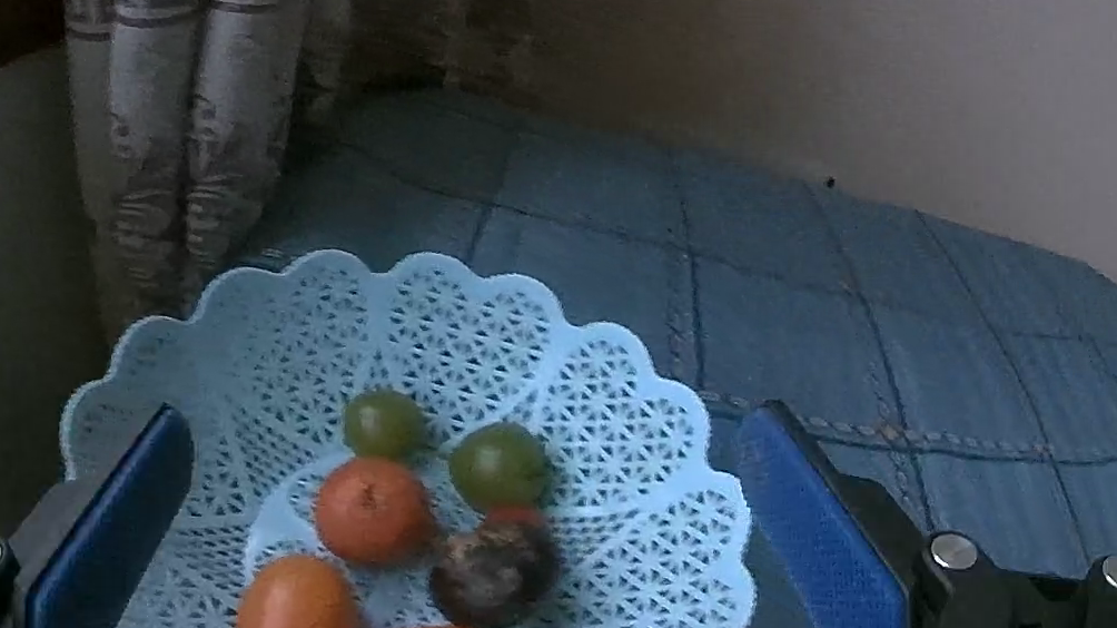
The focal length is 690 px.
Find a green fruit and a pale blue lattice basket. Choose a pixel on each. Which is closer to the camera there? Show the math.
Green fruit: pixel (495, 465), depth ~ 22.8 cm
Pale blue lattice basket: pixel (649, 601), depth ~ 19.0 cm
Depths: 19.0 < 22.8
Answer: pale blue lattice basket
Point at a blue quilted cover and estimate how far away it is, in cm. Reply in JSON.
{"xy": [982, 375], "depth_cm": 34.0}
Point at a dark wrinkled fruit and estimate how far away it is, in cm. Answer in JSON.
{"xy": [495, 571], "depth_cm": 17.4}
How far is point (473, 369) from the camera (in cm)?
27.5
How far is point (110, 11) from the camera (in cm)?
23.3
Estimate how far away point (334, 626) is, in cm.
16.8
